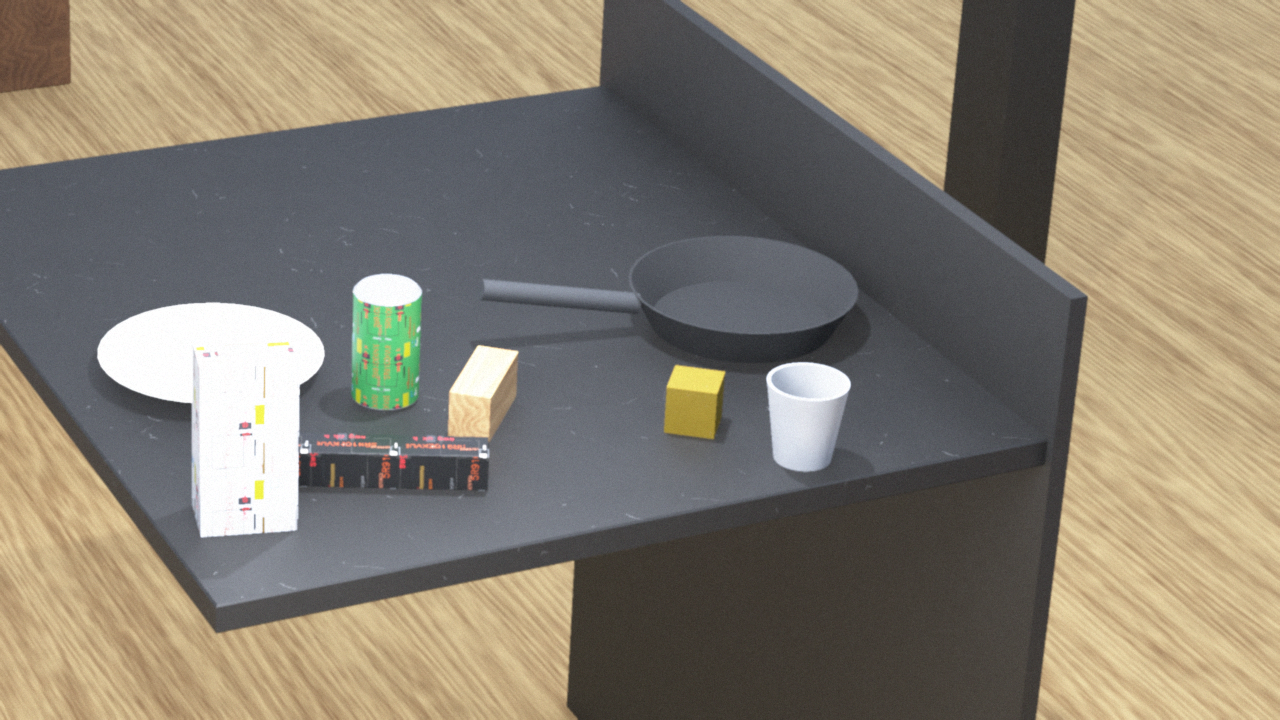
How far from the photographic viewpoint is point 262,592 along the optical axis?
10.149 feet

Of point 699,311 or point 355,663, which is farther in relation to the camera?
point 355,663

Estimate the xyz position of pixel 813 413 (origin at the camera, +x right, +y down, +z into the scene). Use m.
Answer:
(0.165, 0.051, 3.316)

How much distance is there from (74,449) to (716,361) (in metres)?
1.883

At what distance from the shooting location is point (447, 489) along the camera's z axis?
328.2 cm

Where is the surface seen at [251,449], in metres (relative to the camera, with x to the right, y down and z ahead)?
(-0.352, 0.081, 3.148)

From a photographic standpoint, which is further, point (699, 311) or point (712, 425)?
point (699, 311)

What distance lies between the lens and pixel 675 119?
13.328 feet

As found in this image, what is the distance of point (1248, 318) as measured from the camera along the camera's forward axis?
5834 mm

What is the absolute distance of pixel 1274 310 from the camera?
586.8cm

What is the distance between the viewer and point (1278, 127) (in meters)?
6.609

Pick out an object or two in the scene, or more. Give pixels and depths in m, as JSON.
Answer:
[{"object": "pan", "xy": [718, 297], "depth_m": 3.687}]

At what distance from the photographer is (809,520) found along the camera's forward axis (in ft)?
12.869

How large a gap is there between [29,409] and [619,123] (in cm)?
153.5

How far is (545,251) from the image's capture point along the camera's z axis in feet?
12.395

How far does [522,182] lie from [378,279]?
1.854 feet

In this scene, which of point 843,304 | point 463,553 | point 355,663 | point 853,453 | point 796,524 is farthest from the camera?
point 355,663

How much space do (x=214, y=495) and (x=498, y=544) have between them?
0.263 m
